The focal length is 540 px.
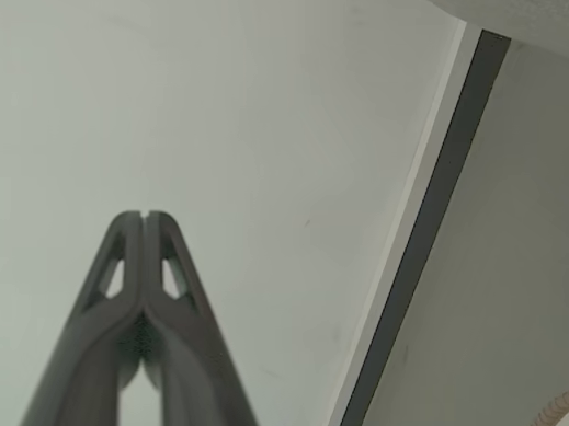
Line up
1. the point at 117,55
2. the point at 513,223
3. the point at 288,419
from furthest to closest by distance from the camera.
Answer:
the point at 288,419, the point at 513,223, the point at 117,55

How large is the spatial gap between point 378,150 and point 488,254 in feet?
0.626

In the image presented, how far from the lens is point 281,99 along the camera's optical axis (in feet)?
2.259

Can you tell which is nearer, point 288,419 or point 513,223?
point 513,223

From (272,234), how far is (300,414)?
37.5 cm

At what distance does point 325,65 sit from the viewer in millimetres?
685

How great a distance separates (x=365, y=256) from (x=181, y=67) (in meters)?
0.401

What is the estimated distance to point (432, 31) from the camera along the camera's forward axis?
2.328 ft

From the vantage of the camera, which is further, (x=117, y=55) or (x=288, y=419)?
(x=288, y=419)

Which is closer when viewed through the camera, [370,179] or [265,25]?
[265,25]

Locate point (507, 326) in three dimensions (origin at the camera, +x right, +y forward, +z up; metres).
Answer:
(0.262, 0.734, -0.138)

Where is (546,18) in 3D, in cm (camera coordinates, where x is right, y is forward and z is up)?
(12.0, 28.1, 9.2)

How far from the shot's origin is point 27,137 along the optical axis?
0.607 m

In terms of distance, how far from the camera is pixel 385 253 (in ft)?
2.800

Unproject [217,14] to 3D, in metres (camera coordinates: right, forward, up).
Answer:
(-0.077, 0.613, 0.230)

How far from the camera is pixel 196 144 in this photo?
680 mm

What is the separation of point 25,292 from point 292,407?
0.500 meters

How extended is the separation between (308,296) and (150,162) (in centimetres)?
33.1

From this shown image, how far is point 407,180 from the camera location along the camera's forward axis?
0.804 meters

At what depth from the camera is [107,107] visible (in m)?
0.623

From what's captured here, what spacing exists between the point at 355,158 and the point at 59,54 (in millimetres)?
410

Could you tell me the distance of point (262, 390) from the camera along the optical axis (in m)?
0.920

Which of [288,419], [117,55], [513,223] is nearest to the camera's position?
[117,55]
